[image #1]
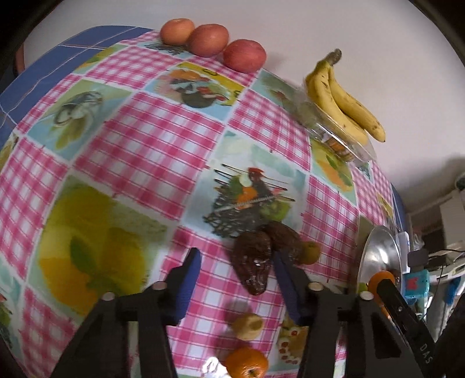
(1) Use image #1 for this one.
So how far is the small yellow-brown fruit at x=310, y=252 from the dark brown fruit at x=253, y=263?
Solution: 6.9 cm
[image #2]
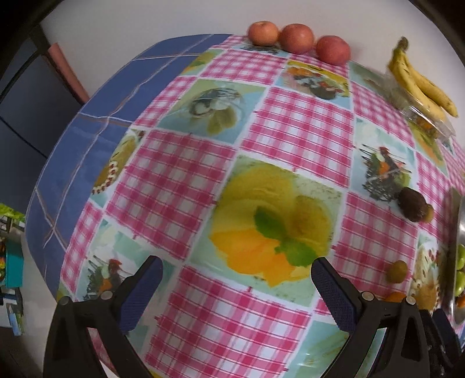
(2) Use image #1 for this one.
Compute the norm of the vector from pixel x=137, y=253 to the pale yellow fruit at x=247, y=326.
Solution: 10.6 cm
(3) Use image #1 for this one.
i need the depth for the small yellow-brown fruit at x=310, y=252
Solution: 16.4 cm
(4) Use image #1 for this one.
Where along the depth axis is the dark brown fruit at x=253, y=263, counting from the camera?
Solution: 13.3 cm
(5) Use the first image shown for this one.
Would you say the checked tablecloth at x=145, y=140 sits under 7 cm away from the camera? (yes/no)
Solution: no
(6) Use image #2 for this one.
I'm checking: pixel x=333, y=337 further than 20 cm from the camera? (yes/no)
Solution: no
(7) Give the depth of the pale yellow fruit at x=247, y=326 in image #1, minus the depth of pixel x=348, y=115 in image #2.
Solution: -6.9 cm
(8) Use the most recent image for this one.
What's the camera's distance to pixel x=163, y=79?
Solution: 25.3 cm
